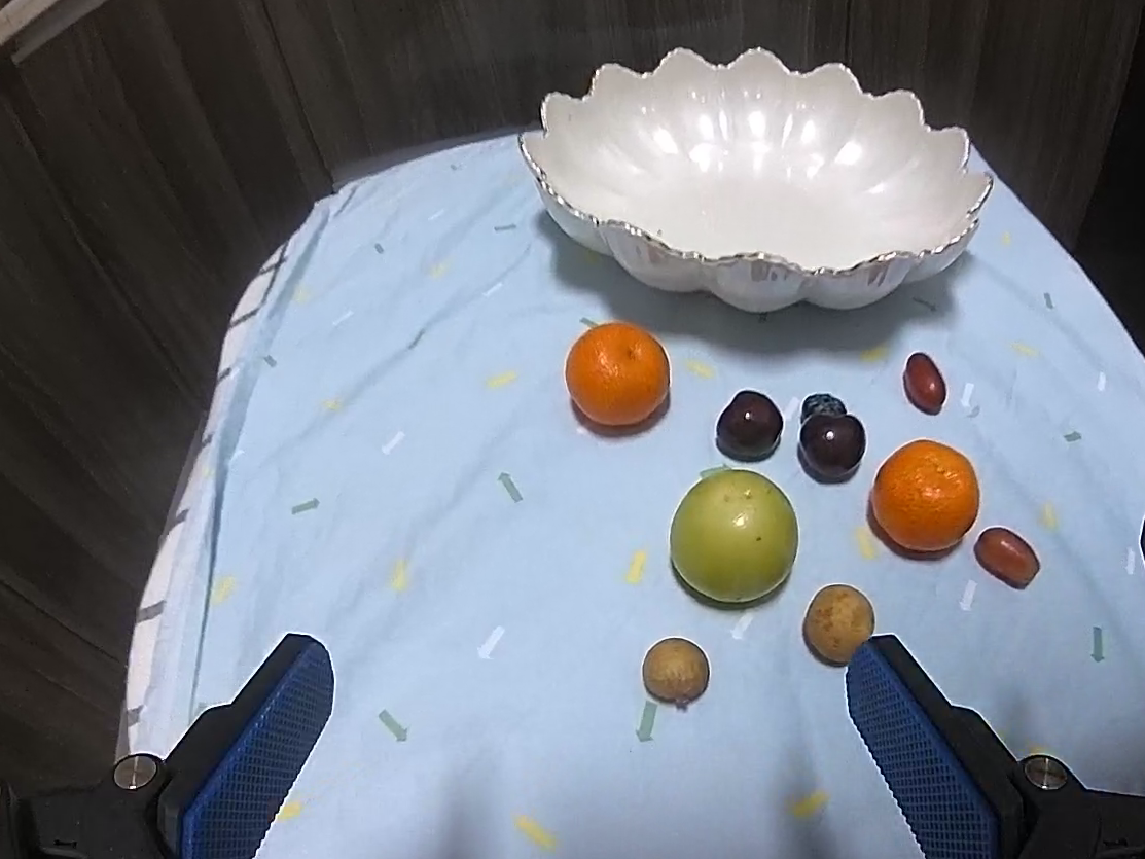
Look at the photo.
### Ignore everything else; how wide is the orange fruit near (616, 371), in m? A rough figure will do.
roughly 0.05 m

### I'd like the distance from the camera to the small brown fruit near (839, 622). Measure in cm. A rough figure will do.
roughly 20 cm

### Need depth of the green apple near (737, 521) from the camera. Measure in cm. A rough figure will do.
roughly 21 cm

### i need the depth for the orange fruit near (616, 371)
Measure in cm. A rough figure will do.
roughly 27 cm

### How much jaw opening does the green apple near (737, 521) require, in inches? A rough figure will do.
roughly 2 in

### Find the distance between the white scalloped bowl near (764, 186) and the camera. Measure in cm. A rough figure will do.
roughly 40 cm

